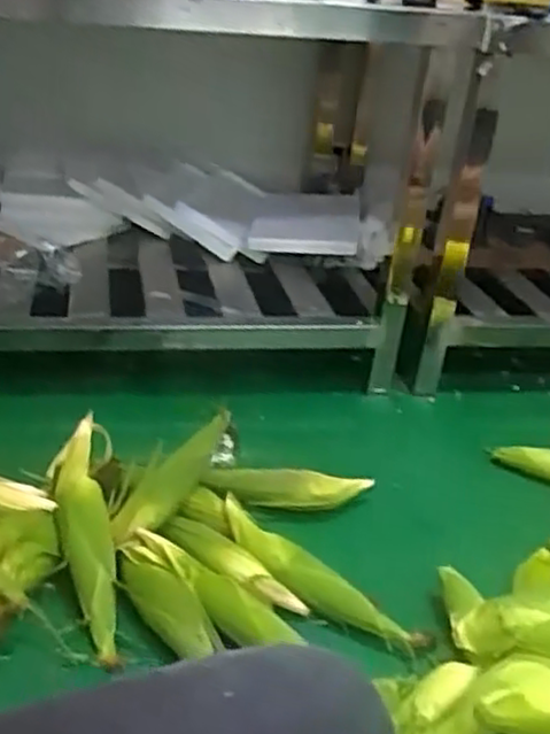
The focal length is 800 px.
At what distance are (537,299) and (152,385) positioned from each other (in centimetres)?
105.8

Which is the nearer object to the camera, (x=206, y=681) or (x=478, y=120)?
(x=206, y=681)

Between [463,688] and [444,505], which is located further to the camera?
[444,505]

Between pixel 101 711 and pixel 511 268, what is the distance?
1929 millimetres

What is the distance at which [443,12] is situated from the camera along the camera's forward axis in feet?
4.502

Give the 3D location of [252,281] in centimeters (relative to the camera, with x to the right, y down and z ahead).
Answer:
(-5.9, -21.2, 200.5)

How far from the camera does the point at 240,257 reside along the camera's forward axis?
1979mm

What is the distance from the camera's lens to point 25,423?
5.238 ft

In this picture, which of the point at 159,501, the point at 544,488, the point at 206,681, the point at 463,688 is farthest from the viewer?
the point at 544,488

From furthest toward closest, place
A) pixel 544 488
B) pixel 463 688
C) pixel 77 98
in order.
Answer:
pixel 77 98
pixel 544 488
pixel 463 688

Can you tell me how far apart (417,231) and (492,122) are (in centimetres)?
35.3

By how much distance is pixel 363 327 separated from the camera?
1.686 m

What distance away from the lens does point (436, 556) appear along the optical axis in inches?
50.33

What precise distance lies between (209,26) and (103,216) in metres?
0.778

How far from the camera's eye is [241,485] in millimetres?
1354

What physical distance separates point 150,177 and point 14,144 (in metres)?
0.346

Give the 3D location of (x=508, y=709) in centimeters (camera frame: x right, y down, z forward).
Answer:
(24.8, 36.6, 85.8)

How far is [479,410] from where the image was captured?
1772 mm

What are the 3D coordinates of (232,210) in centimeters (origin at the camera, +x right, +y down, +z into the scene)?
(-11.0, -40.0, 205.6)

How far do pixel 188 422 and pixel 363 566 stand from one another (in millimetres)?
520

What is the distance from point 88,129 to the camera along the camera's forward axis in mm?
1896

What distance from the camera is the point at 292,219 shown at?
200.5 centimetres

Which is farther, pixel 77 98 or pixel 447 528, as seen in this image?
pixel 77 98
